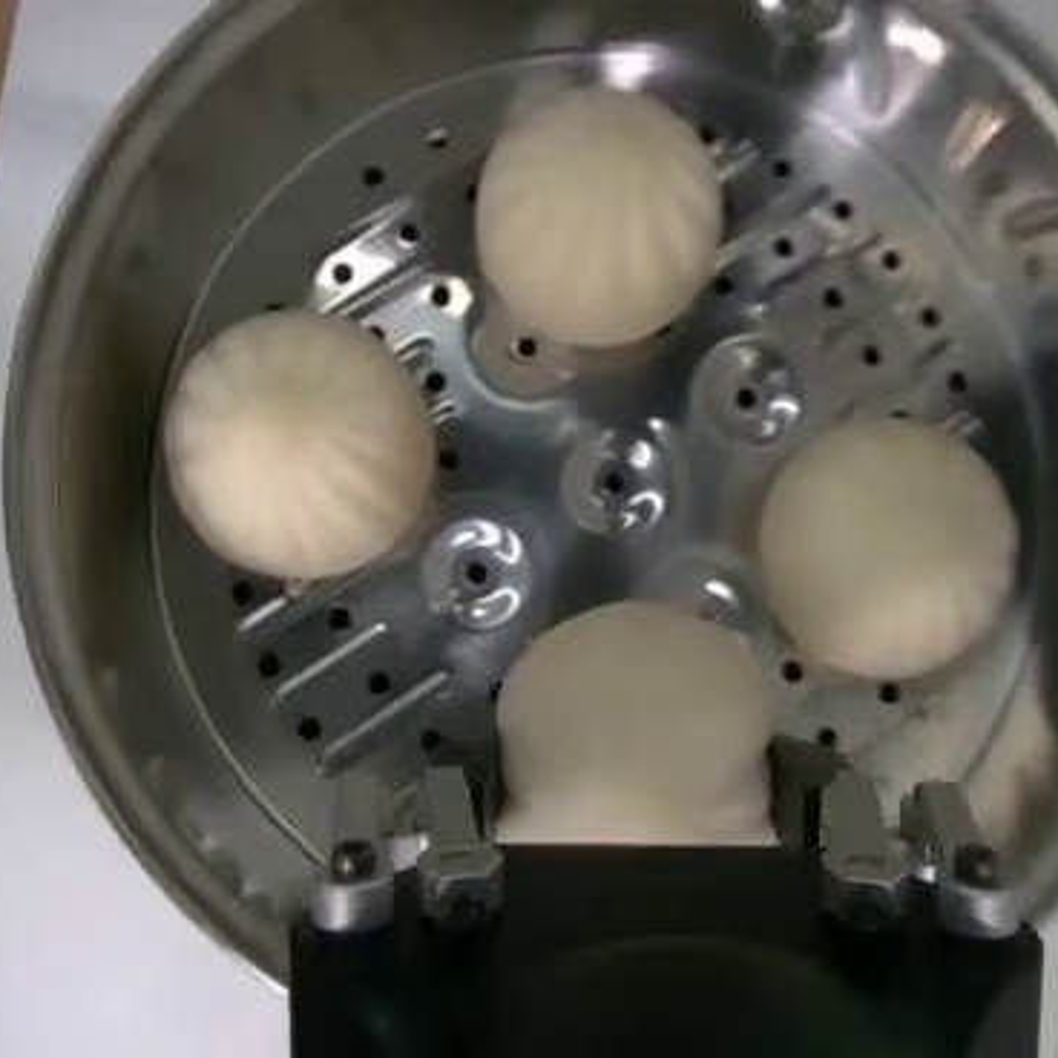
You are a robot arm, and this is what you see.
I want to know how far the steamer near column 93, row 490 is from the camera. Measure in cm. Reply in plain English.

Looking through the camera, the steamer near column 93, row 490 is about 24.7 cm away.

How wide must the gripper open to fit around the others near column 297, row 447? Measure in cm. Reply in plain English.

The width of the others near column 297, row 447 is 7.3 cm.

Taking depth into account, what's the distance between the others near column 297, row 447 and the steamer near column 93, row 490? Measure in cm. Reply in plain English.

The segment joining the others near column 297, row 447 and the steamer near column 93, row 490 has a length of 5.6 cm.

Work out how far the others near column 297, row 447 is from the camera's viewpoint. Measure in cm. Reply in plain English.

In camera coordinates, the others near column 297, row 447 has a depth of 24.6 cm.

